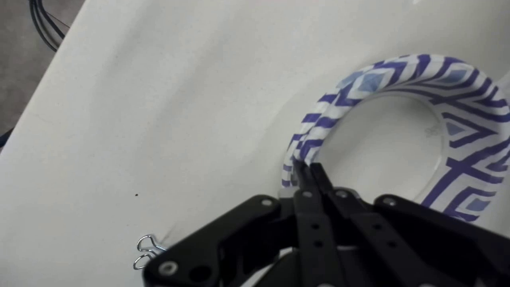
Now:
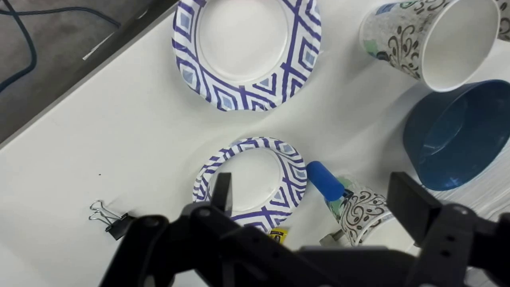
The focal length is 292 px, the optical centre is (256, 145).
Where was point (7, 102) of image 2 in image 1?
hidden
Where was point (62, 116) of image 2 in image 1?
[50, 107]
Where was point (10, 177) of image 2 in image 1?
[13, 219]
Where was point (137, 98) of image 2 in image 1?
[157, 47]
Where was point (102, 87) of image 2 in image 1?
[95, 39]
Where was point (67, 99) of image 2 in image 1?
[47, 74]
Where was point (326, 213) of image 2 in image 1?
out of view
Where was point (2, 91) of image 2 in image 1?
hidden
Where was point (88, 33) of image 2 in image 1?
hidden
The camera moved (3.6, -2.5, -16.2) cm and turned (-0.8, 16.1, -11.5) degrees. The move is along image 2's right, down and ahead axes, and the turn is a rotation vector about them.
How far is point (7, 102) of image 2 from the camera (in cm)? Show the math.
Same point in image 1: hidden, so can't triangulate
Depth by eye ≈ 104.3 cm
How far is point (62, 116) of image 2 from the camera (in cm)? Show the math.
Same point in image 1: (50, 107)
Lens distortion: small
Corrected for the turn = (50, 107) rotated by (0.8, -16.1, 11.5) degrees = (-91, 28)
Disparity in x = -91 − 62 = -153 px
Pixels from centre = -91 − 256 = -347 px
Depth = (focal length × move right − pixels from centre × move ahead) / disparity = (292 × 3.6 − (-347) × (-16.2)) / (-153) = (1051.2 − 5621.4) / (-153) = -4570.2 / (-153) = 29.9 cm
